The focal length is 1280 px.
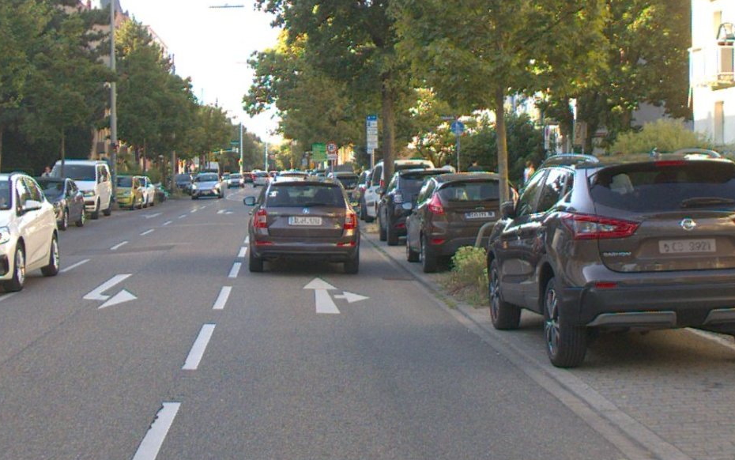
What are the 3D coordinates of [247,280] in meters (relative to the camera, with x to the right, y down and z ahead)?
(-1.73, 0.69, 18.40)

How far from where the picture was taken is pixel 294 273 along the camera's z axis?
1951 centimetres

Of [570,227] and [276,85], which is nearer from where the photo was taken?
[570,227]

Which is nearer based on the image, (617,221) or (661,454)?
(661,454)

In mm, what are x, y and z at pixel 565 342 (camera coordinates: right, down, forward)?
(1508, 813, 9871)

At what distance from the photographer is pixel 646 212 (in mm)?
9450

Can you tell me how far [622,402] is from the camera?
8555 mm

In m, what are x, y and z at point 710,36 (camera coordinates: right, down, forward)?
(11.12, -5.98, 41.70)

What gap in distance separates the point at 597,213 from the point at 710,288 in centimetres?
96

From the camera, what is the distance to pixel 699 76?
1616 inches

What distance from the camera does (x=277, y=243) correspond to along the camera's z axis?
61.5 feet

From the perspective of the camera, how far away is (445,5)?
1495 cm

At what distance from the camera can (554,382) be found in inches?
373

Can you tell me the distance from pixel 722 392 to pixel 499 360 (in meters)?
2.24

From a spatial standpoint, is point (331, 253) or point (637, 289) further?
point (331, 253)

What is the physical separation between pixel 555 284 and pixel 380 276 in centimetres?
923

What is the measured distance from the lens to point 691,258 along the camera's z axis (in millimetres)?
9540

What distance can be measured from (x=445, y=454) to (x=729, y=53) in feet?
113

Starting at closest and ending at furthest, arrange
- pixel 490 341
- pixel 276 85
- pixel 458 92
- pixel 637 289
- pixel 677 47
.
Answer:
pixel 637 289 < pixel 490 341 < pixel 458 92 < pixel 677 47 < pixel 276 85

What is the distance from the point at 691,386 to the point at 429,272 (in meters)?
10.9

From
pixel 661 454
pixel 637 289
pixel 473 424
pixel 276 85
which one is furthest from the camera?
pixel 276 85

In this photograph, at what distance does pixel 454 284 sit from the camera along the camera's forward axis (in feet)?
56.8

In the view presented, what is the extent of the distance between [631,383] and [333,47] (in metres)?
24.1
